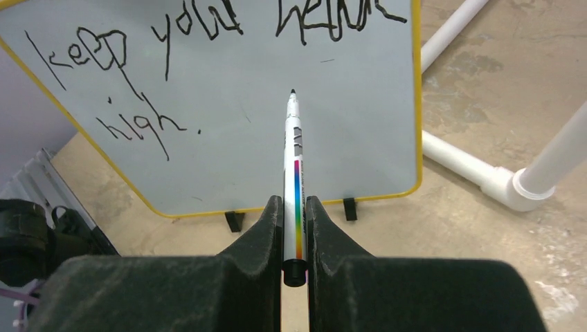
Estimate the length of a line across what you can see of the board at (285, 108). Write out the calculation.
Actual size ≈ 35.5 cm
Edge pixels: (60, 108), (419, 108)
Apparent size = 419 - 60 = 359 px
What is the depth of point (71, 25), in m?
0.246
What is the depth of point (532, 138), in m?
0.344
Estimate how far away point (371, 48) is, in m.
0.231
